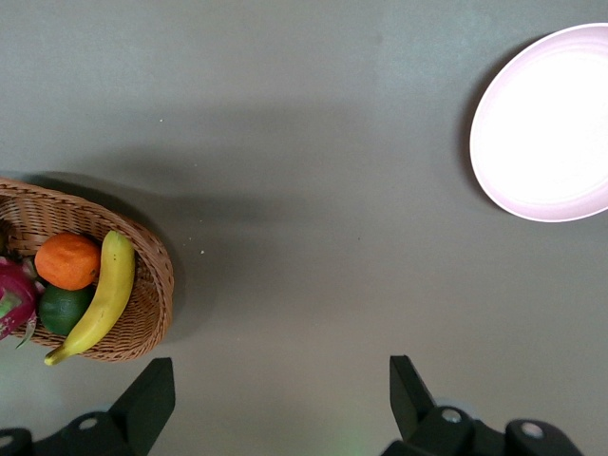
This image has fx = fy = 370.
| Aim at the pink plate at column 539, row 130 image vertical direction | Up |
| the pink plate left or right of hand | Right |
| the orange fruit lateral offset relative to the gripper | 28.2 cm to the left |
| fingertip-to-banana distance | 39.0 cm |
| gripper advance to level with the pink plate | 24.4 cm |
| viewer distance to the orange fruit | 45.4 cm |
